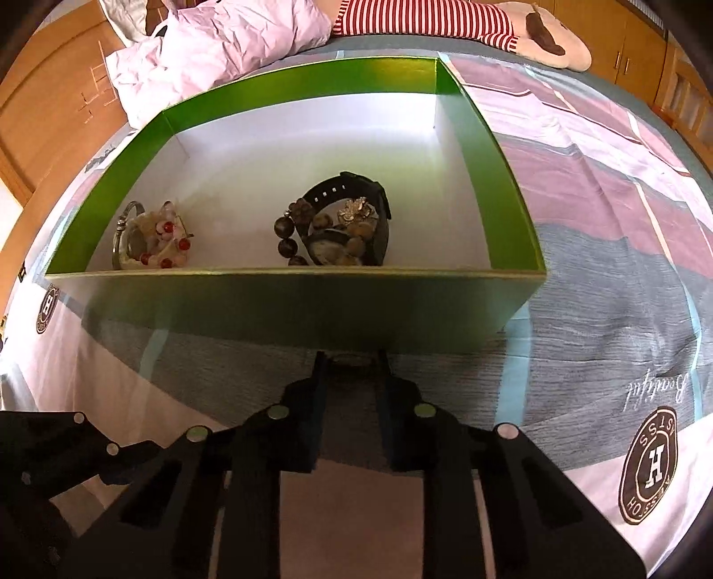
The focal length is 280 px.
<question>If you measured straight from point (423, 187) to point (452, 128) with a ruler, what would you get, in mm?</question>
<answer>47mm</answer>
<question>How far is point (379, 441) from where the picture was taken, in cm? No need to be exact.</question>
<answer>11cm</answer>
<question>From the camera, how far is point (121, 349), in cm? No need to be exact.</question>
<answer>14cm</answer>
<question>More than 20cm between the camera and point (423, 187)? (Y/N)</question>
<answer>N</answer>
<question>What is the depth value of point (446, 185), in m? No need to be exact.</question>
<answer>0.17m</answer>
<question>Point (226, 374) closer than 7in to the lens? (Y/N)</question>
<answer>Y</answer>
